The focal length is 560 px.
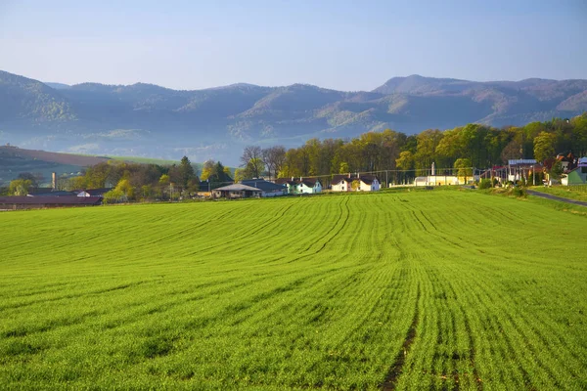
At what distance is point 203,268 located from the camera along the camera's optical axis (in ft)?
85.3

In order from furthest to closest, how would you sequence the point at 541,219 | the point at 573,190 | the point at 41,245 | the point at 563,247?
the point at 573,190
the point at 541,219
the point at 41,245
the point at 563,247

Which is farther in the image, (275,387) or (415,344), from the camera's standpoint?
(415,344)

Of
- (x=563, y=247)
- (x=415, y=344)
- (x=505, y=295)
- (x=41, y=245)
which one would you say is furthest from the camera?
(x=41, y=245)

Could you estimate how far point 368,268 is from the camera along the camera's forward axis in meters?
25.4

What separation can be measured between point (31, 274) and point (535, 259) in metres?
24.1

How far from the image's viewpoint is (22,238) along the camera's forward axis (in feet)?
157

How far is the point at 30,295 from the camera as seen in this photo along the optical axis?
16.8 metres

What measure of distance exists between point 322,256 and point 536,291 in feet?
52.4

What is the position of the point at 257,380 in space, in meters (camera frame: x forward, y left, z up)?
(9.92, 0.64, -3.30)

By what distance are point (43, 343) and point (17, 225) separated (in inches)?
2108

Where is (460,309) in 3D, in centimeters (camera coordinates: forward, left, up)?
(1564, -468, -320)

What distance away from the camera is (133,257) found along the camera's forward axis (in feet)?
118

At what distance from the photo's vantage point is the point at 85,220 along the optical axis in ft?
209

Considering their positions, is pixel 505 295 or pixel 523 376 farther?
pixel 505 295

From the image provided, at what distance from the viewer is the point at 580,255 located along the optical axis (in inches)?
1165

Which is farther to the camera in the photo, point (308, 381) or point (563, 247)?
point (563, 247)

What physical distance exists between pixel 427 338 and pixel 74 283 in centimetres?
1265

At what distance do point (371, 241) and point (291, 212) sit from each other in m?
28.8

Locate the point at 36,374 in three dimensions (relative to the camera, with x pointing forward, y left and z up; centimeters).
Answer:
(976, 449, -314)

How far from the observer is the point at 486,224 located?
170 ft

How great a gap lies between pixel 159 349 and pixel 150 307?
12.1 ft

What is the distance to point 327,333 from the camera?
12859mm
